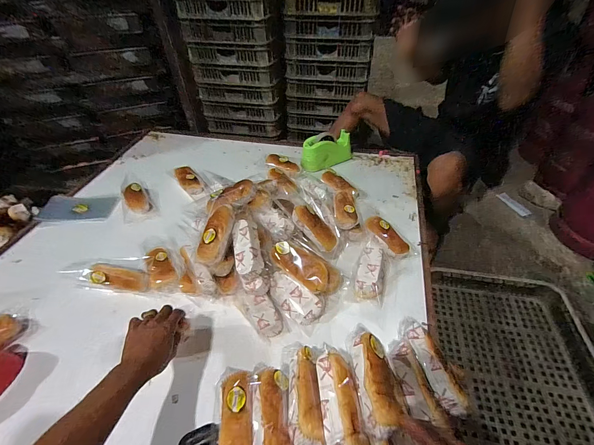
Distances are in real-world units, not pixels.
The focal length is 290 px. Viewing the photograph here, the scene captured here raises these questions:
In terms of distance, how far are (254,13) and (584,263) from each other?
1.561 metres

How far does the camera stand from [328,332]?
62.9 cm

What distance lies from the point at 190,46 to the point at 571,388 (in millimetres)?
1776

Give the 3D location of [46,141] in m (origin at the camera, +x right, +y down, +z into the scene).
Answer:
(-1.225, -0.398, 1.401)

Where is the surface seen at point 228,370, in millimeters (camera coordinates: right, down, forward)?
(-113, 244, 472)

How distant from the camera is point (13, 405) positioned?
568 mm

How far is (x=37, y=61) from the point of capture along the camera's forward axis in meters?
1.225

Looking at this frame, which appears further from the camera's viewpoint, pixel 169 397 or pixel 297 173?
pixel 297 173

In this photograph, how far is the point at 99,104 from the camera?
1.403m

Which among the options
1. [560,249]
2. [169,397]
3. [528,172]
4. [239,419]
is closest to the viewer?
[239,419]

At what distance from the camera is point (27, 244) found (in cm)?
85.3

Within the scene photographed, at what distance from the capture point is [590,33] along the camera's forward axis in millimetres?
1079

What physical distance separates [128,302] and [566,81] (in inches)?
71.19

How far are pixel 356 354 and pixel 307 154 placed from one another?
754 millimetres

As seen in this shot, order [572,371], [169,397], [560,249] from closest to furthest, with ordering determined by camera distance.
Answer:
[169,397] < [572,371] < [560,249]

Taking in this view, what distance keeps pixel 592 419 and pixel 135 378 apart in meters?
1.043

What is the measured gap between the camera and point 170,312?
539 mm

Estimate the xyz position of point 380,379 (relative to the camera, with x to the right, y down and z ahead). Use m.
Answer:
(0.118, 0.222, 0.406)

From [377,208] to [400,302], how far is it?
1.104 feet

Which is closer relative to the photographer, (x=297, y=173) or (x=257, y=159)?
(x=297, y=173)

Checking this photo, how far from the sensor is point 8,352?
629 millimetres

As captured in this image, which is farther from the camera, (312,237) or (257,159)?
(257,159)

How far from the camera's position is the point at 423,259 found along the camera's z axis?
0.756 m
